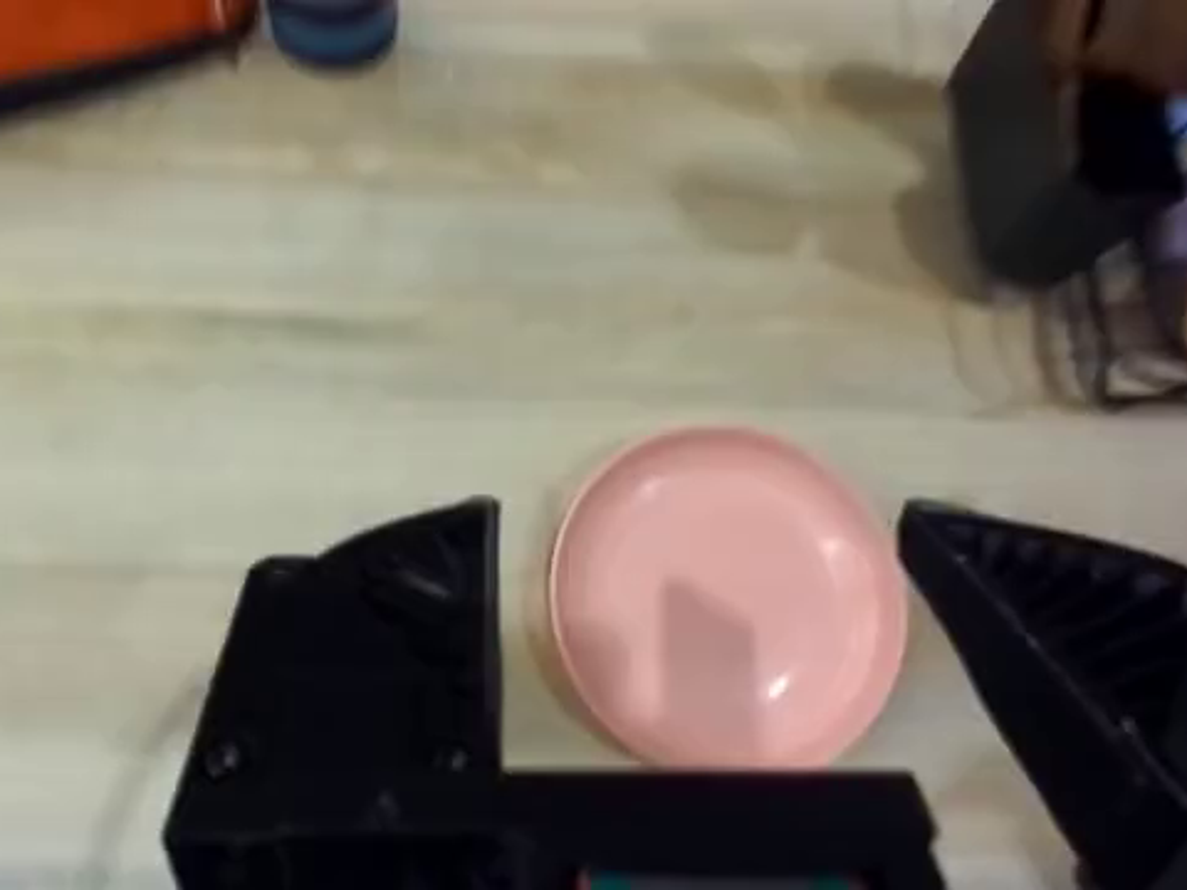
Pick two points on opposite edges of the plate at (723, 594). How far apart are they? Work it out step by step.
Physical size ≈ 18.5 cm
Edge pixels: (547, 597), (906, 597)
Size in the image = 906 - 547 = 359 px
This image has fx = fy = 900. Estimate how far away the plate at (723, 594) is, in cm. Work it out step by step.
Distance from the camera = focal length · physical size / size in the image = 900 · 18.5 / 359 = 46.4 cm
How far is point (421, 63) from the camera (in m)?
0.548
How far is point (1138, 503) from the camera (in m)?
0.498
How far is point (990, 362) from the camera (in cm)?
51.6
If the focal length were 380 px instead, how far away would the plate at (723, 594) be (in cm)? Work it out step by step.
Distance from the camera = focal length · physical size / size in the image = 380 · 18.5 / 359 = 19.6 cm
